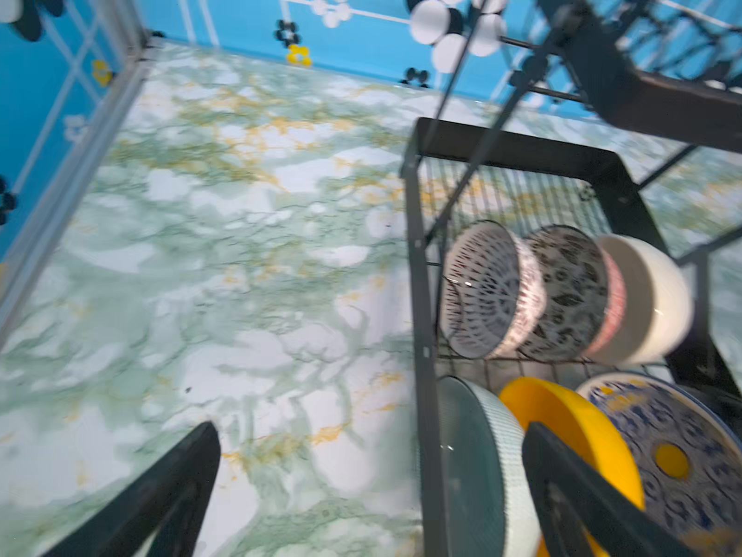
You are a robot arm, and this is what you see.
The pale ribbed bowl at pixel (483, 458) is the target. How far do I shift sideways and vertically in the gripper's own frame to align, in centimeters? right 7.6 / down 10.6
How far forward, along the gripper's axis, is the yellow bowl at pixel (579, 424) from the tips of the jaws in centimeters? 7.1
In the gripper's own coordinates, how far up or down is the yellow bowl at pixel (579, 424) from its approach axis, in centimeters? down 8.8
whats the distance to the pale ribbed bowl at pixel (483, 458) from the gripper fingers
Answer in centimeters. 14.5
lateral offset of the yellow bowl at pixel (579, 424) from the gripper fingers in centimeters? right 13.6
